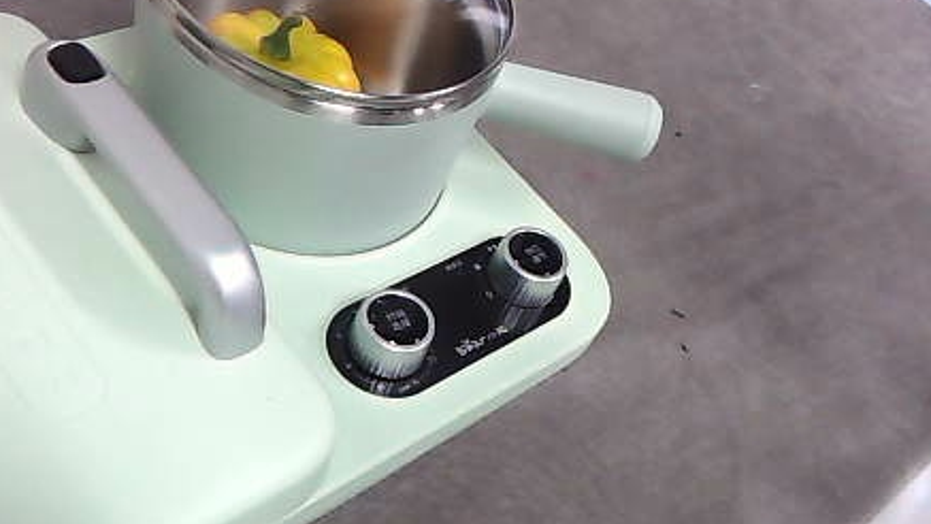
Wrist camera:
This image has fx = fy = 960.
The knob at (390,324) is how far from the camera in mm? Reply in plain English. -> The depth is 394 mm.
23 mm of clearance, enough for the knob at (390,324)? True or false? -> false
